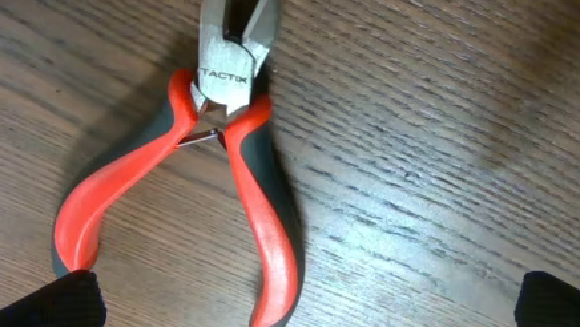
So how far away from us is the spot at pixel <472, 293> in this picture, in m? 0.134 m.
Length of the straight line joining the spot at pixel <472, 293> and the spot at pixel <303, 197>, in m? 0.062 m.
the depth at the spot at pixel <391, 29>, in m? 0.094 m.
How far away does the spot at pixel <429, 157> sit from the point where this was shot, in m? 0.111 m.
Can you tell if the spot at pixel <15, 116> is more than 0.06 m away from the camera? Yes.
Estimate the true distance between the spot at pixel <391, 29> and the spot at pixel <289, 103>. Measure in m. 0.030 m.
